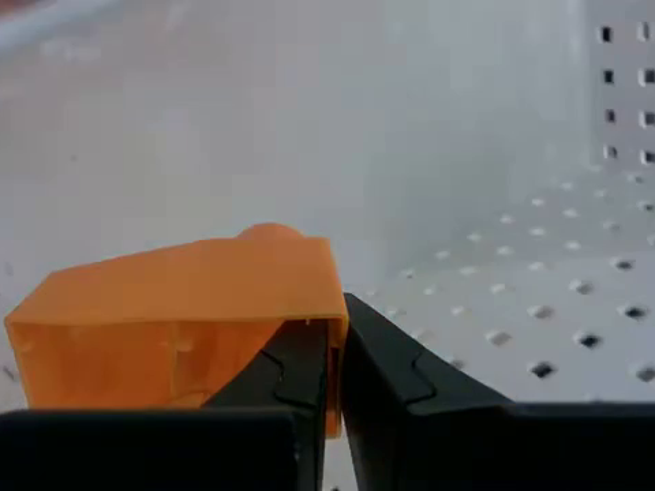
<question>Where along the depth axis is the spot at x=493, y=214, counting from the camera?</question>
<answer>23.7 cm.</answer>
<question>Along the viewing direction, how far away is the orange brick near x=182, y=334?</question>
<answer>9.4 cm.</answer>
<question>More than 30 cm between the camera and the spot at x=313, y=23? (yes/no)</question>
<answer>No.</answer>
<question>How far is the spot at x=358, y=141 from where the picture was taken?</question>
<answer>19.7 cm.</answer>
